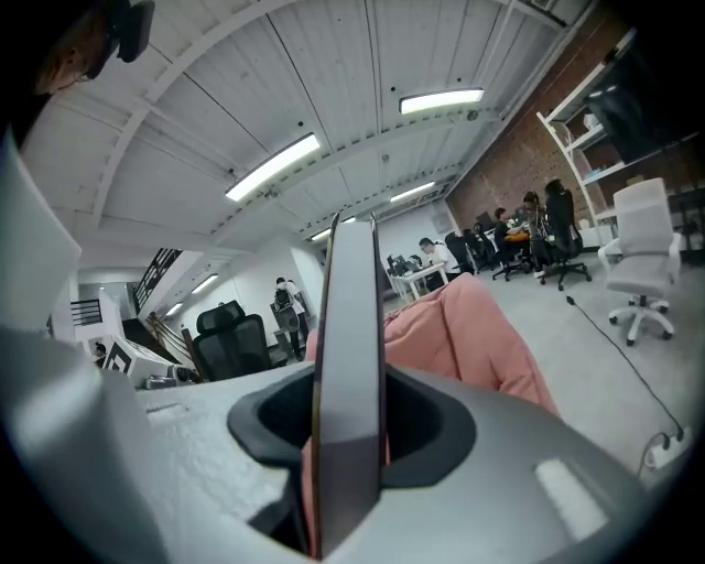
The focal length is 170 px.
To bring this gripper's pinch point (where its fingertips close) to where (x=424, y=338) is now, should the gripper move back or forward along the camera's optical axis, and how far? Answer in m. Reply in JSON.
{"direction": "forward", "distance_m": 0.367}

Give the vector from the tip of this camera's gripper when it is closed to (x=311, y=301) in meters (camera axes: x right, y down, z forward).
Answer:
(-0.989, 0.375, 3.679)

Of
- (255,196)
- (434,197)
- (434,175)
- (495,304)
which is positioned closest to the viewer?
(495,304)

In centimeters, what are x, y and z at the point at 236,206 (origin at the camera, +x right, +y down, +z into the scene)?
(-203.5, -132.4, 237.5)

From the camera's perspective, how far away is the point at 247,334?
105.1cm

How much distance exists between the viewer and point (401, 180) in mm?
3715

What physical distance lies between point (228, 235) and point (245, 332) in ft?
8.658

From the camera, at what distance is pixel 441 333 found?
0.469 meters

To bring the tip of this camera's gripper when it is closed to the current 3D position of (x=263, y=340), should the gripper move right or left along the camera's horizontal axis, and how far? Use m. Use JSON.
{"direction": "left", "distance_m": 0.635}

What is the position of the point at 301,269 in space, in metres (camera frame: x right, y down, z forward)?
(-1.283, -0.331, 3.931)

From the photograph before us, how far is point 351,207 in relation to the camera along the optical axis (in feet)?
13.665

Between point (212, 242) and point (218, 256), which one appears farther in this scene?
point (218, 256)

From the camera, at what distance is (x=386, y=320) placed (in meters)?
0.597

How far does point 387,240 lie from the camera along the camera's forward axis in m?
4.839

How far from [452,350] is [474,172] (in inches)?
196.99

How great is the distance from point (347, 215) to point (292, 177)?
6.804 feet

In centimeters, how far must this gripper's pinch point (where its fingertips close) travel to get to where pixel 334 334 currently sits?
2.8

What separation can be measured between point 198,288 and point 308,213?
12.573ft

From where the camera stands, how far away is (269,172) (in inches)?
62.27

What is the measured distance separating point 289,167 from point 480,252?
4.146m

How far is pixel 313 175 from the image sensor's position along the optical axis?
229.2cm

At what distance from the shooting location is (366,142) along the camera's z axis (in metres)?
2.110

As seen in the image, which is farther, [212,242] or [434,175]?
[434,175]

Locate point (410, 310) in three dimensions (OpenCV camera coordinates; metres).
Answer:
(0.196, 0.095, 0.557)

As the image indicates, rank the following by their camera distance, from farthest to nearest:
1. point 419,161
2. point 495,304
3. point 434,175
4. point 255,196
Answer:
point 434,175 → point 419,161 → point 255,196 → point 495,304

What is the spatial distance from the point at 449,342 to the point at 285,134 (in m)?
2.569

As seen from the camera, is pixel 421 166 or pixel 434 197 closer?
pixel 421 166
